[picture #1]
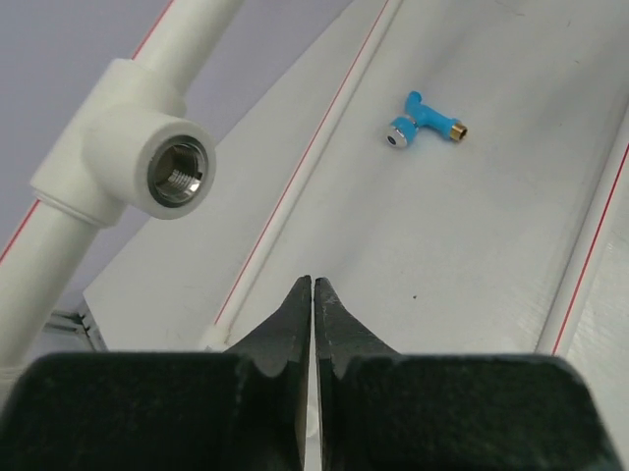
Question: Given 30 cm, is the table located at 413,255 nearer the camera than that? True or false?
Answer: false

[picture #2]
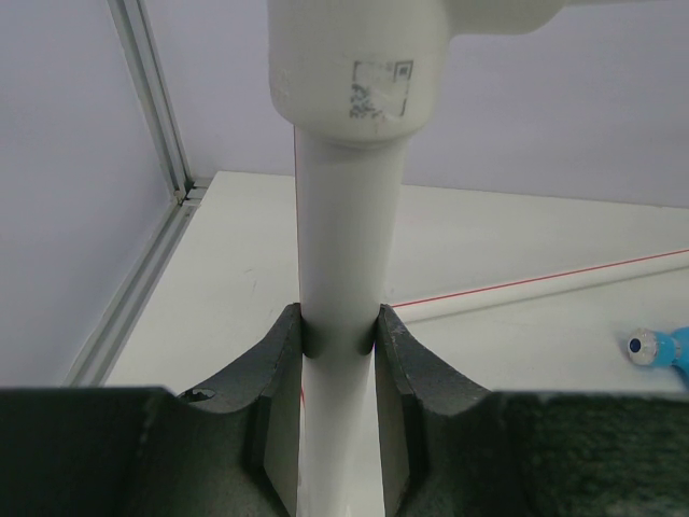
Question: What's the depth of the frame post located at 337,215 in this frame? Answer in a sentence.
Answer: From the lens, the frame post located at 337,215 is about 9.0 cm away.

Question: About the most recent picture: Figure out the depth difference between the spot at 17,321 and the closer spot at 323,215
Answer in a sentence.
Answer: The offset in depth of the spot at 17,321 relative to the spot at 323,215 is 30.6 cm.

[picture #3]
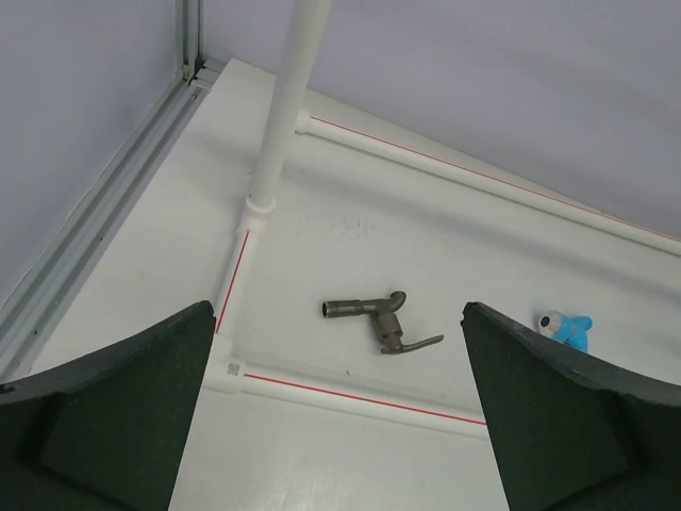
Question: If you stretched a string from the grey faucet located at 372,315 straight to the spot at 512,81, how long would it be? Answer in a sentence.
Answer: As the crow flies, the grey faucet located at 372,315 to the spot at 512,81 is 38.9 cm.

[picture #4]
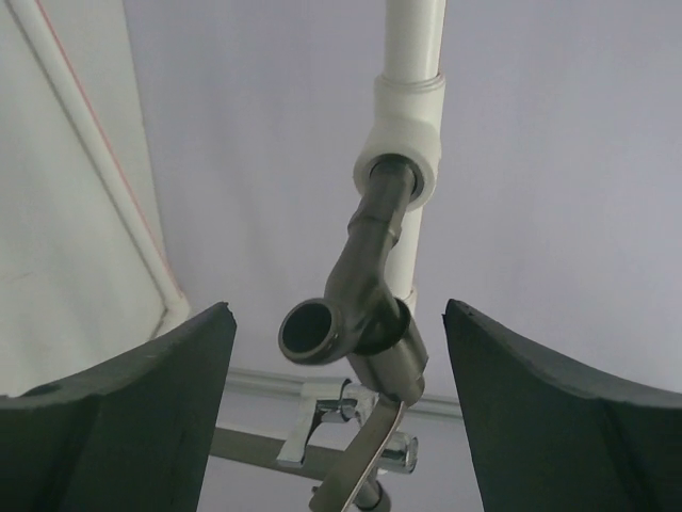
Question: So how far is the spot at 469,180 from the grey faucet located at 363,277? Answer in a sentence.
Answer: In the real scene, the spot at 469,180 and the grey faucet located at 363,277 are separated by 44.9 cm, point to point.

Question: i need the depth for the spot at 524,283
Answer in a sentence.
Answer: The image puts the spot at 524,283 at a depth of 59.1 cm.

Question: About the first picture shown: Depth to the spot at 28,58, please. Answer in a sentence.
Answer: Judging by eye, the spot at 28,58 is 45.6 cm from the camera.

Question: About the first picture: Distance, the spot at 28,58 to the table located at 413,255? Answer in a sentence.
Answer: The segment joining the spot at 28,58 and the table located at 413,255 has a length of 52.1 cm.

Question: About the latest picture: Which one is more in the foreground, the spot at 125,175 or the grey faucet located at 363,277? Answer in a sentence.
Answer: Of the spot at 125,175 and the grey faucet located at 363,277, the one in front from the camera's view is the grey faucet located at 363,277.

